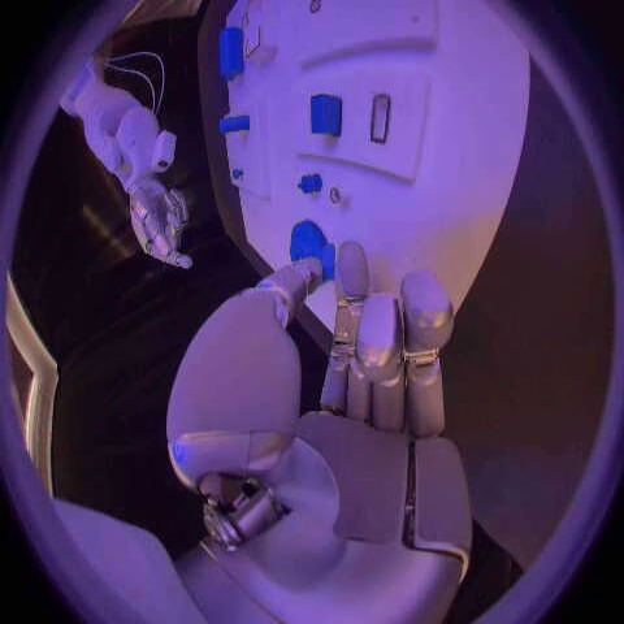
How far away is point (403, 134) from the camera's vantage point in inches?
2.77

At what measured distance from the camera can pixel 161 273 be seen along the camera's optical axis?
0.782m

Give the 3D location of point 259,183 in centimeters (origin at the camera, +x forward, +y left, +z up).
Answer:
(20.3, 7.6, 13.5)

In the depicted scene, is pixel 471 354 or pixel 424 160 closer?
pixel 424 160

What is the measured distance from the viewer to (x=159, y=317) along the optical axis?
614mm

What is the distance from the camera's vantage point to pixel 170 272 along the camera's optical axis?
31.43 inches

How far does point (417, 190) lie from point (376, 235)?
41mm

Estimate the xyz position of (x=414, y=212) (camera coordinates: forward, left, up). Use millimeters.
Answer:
(91, -59, 48)

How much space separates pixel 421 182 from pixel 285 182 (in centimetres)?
14.4

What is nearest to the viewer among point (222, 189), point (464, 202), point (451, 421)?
point (464, 202)

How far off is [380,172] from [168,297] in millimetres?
988

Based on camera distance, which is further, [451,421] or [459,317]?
[451,421]

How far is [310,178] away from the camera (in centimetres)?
13.2

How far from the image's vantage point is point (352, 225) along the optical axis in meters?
0.132

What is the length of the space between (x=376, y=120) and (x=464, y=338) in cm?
12.4

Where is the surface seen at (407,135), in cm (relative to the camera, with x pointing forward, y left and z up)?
(6.9, -4.9, 7.6)

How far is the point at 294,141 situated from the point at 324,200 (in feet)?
0.180

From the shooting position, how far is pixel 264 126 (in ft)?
0.499

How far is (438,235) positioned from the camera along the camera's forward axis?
8.4cm

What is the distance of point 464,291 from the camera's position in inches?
3.28

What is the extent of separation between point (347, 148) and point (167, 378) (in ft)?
2.350

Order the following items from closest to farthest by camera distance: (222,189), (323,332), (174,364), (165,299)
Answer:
(323,332) < (222,189) < (174,364) < (165,299)

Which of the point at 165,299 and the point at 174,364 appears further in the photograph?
the point at 165,299
